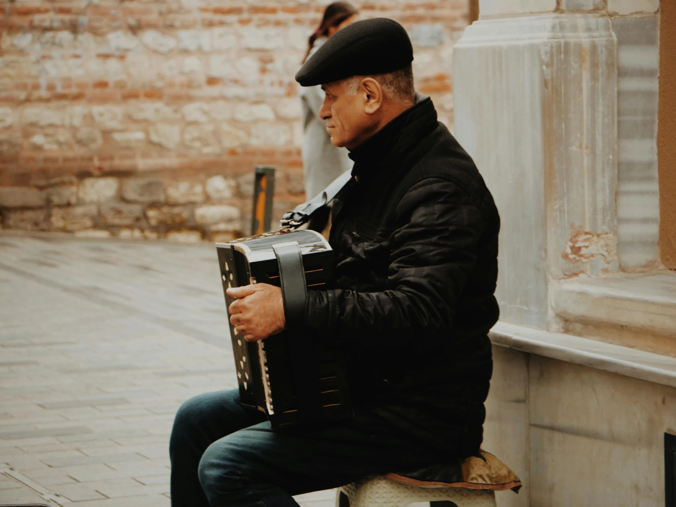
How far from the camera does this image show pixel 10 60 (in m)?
21.1

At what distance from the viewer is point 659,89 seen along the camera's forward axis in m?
6.22

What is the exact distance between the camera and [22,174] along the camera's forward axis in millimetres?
21161

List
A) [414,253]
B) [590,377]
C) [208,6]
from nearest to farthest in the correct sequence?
1. [414,253]
2. [590,377]
3. [208,6]

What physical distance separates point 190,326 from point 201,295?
2.30m

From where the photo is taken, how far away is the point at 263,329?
15.8 ft

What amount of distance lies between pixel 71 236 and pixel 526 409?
15.6 m

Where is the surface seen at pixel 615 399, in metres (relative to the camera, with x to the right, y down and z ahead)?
(0.78, 0.41, 5.62)

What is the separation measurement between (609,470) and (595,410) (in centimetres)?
19

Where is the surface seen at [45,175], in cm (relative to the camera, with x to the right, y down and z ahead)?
(-311, -83, 2127)

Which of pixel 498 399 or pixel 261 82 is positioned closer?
pixel 498 399

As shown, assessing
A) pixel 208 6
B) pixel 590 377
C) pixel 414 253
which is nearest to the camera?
pixel 414 253

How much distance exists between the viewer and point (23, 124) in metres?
21.1

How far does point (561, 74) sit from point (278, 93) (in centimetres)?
1578

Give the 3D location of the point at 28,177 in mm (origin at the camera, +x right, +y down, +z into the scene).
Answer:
(-3276, -805, 21177)

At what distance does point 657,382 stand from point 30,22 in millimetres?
16568

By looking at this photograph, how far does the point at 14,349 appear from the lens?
1229 cm

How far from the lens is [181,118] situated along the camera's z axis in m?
21.6

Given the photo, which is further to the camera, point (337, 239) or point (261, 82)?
point (261, 82)

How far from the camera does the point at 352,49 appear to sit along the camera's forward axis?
5.16 m

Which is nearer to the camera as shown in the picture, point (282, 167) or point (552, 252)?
point (552, 252)

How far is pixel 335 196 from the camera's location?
5637 millimetres

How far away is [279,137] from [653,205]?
15582mm
